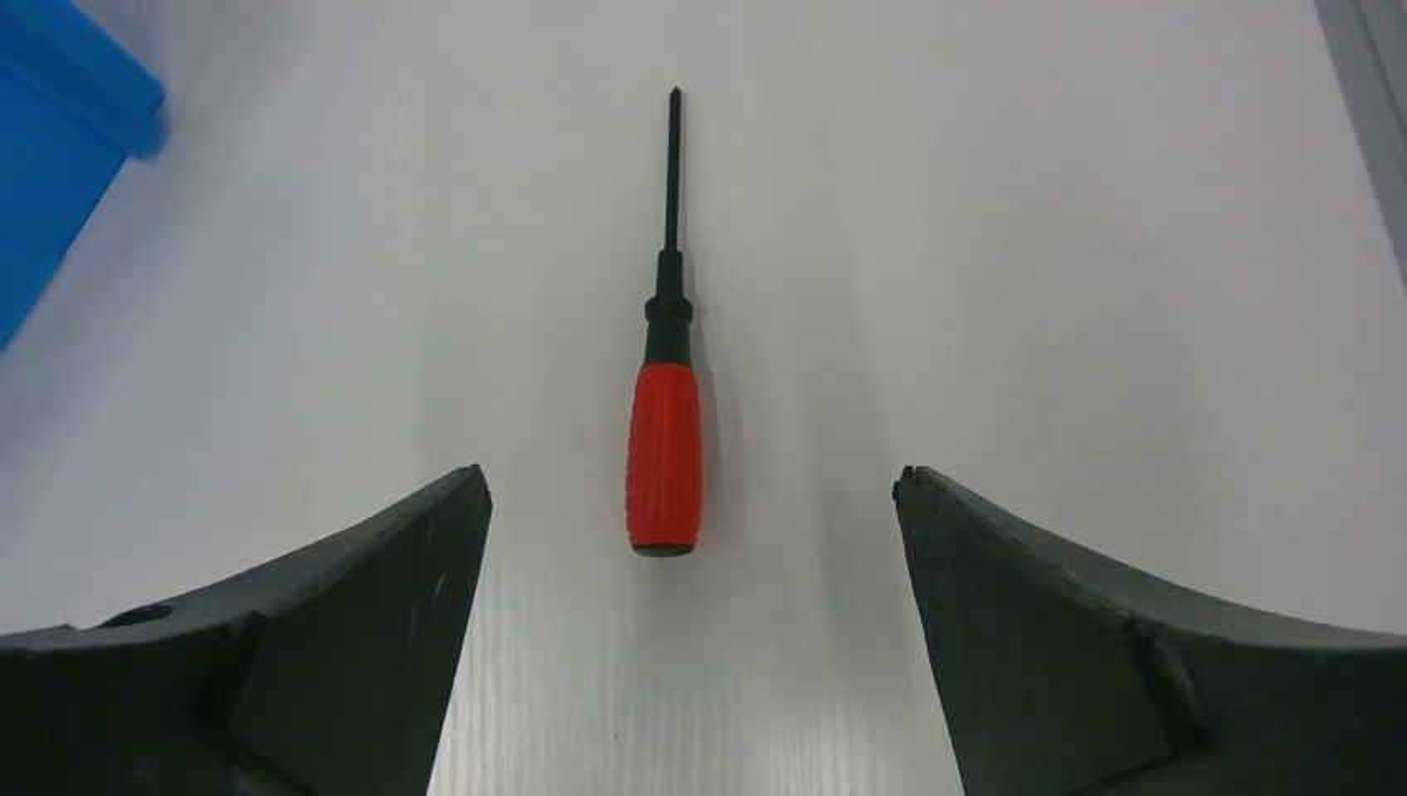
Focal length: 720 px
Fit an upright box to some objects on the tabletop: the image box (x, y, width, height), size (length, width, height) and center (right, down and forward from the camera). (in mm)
1. red black screwdriver: [626, 88, 76, 469]; [147, 21, 22]; [-11, -24, 227] mm

